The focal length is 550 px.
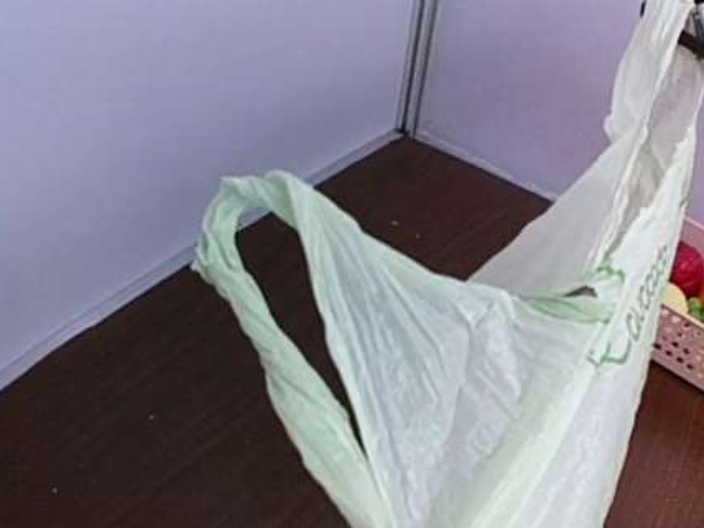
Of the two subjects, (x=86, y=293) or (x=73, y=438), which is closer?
(x=73, y=438)

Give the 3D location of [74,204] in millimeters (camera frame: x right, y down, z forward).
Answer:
(-267, -58, 488)

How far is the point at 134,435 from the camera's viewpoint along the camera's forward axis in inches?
17.57

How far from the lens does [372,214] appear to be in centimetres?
71.9

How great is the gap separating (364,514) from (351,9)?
703 millimetres

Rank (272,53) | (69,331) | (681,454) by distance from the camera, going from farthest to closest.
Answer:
(272,53), (69,331), (681,454)

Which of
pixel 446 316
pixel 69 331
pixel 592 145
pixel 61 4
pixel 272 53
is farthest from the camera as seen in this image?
pixel 592 145

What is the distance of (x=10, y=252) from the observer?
17.61 inches

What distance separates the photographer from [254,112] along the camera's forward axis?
2.097 ft

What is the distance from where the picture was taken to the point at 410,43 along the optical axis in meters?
0.836

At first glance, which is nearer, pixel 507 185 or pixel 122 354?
pixel 122 354

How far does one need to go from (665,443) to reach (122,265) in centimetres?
59.7

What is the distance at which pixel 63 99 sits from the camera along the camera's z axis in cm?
42.9

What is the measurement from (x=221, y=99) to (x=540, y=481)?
550 millimetres

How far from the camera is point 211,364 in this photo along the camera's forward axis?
1.687 ft

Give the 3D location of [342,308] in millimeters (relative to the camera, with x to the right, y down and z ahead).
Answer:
(-2, 10, 128)

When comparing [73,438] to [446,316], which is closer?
[446,316]

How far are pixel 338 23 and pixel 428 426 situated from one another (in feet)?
2.162

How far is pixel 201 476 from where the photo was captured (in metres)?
0.424

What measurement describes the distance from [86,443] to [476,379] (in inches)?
16.63

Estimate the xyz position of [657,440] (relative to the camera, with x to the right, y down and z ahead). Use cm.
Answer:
(30.1, 17.4, 47.2)

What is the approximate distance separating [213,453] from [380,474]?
0.373m

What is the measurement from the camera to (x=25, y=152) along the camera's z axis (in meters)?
0.420
